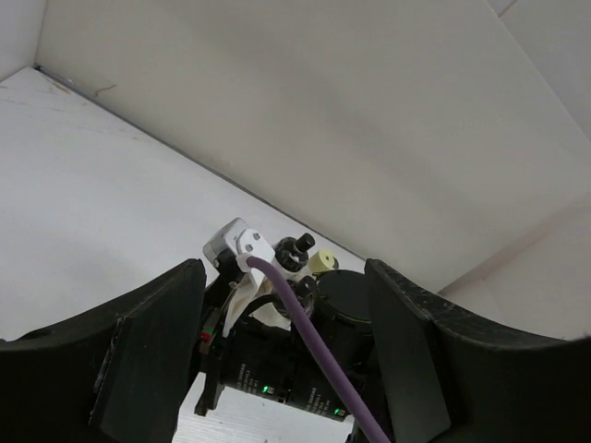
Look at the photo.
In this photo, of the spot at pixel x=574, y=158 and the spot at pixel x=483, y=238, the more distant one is the spot at pixel x=483, y=238.
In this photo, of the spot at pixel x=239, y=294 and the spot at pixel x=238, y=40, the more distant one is the spot at pixel x=238, y=40.
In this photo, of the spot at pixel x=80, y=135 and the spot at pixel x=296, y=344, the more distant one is the spot at pixel x=80, y=135.
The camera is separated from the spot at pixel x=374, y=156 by 31 inches.
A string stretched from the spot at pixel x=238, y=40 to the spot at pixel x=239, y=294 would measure 21 inches.
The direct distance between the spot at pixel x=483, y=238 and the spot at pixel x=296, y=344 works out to 34 inches.
